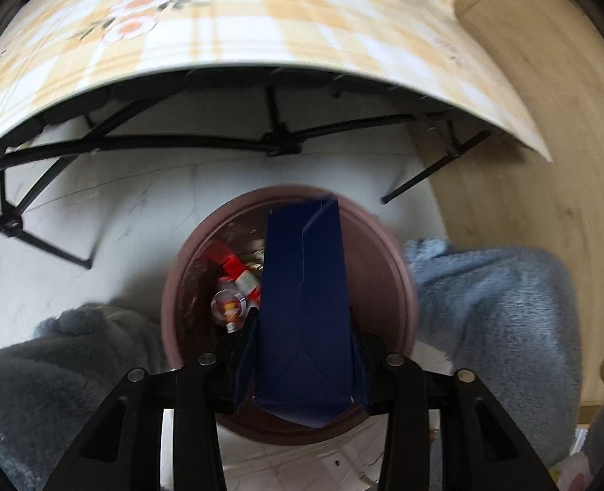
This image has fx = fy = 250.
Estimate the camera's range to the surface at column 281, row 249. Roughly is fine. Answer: ~0.13 m.
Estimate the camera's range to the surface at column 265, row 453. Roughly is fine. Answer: ~0.51 m.
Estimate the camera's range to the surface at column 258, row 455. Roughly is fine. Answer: ~0.50 m.
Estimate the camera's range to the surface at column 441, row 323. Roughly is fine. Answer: ~0.28 m.
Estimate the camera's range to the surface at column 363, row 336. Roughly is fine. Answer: ~0.09 m.
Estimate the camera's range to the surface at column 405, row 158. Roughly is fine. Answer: ~0.80 m.
